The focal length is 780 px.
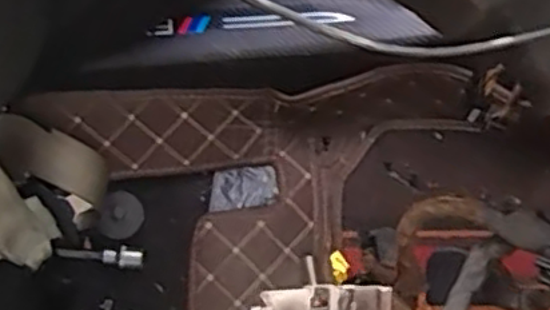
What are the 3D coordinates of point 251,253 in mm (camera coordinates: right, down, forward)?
(-23, 95, 755)

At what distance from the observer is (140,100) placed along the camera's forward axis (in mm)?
735

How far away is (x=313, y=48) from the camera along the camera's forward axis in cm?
71.2

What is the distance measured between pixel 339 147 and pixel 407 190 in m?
0.080

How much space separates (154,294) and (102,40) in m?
0.243

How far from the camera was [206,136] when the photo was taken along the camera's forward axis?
0.767m

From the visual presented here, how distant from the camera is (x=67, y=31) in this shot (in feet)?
2.301

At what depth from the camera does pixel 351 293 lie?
1.009 ft

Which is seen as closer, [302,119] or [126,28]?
[126,28]

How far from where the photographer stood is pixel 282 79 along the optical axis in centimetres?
73.0

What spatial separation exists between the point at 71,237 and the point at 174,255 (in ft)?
0.328

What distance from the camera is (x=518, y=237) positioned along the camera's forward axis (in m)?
0.404

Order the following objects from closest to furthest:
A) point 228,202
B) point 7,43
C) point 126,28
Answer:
1. point 7,43
2. point 126,28
3. point 228,202

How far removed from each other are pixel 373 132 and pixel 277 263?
0.168 metres

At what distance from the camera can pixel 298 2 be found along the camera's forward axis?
28.46 inches

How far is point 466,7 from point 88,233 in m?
0.512

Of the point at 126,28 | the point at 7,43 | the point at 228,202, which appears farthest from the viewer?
the point at 228,202

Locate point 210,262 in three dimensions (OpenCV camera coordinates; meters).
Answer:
(-0.062, 0.104, 0.751)

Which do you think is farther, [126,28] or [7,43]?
[126,28]

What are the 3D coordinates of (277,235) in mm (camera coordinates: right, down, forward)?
(2, 79, 761)

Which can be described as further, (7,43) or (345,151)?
(345,151)

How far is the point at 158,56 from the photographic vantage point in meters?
0.710

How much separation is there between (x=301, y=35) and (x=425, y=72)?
0.416ft
